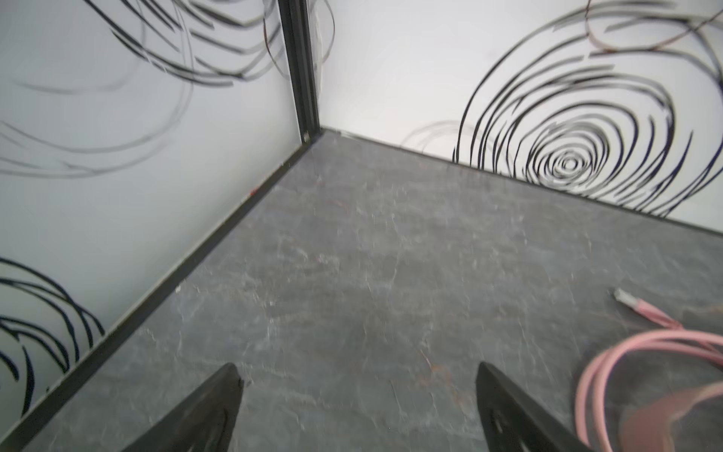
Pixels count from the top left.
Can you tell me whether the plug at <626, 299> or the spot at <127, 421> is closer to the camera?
The spot at <127, 421> is nearer the lens.
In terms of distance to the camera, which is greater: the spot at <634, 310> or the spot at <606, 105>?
The spot at <606, 105> lies farther out.
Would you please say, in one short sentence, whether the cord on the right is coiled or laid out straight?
The cord is coiled in loops, with one end sticking out.
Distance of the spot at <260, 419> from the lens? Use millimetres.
That's 192 mm.
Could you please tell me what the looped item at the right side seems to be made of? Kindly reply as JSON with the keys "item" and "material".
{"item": "pink cable", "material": "flexible plastic or rubber"}
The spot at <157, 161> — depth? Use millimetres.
274 mm or so.
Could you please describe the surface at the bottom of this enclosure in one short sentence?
It is a flat, dark grey surface with a mottled look and some scuff marks.
